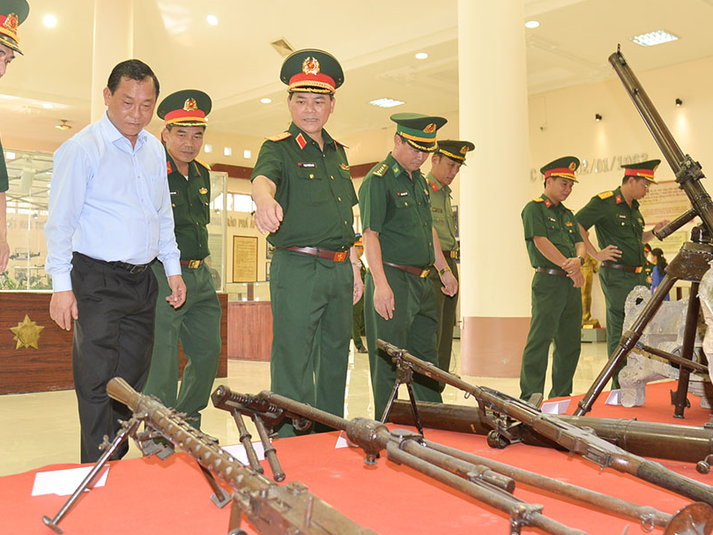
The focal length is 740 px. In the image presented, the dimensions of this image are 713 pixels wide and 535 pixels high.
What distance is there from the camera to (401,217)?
382 centimetres

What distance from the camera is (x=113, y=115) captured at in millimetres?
2763

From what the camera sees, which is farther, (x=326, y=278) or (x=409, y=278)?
(x=409, y=278)

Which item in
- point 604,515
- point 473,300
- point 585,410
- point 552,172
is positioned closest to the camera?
point 604,515

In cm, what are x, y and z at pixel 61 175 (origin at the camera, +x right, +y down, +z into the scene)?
(-106, -33, 260)

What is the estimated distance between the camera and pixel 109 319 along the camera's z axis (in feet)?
8.72

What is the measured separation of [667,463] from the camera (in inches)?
104

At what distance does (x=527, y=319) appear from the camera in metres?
6.80

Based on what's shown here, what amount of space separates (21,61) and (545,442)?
1268 centimetres

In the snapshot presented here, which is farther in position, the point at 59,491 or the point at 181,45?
the point at 181,45

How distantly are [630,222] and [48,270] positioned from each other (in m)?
4.42

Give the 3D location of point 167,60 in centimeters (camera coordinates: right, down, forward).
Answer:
(-354, -388, 1367)

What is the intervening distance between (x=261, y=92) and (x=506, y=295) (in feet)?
28.8

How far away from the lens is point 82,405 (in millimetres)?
2628

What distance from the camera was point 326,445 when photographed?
114 inches

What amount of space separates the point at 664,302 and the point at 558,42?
27.3 feet

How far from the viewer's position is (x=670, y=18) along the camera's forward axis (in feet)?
35.3

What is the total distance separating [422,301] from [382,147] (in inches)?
549

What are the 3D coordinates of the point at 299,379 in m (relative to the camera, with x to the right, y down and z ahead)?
(-0.24, 0.47, 3.12)

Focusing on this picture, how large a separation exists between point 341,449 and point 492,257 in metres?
4.19

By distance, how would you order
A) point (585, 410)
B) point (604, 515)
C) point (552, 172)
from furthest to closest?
point (552, 172) → point (585, 410) → point (604, 515)

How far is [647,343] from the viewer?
420 centimetres

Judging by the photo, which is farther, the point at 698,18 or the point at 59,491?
the point at 698,18
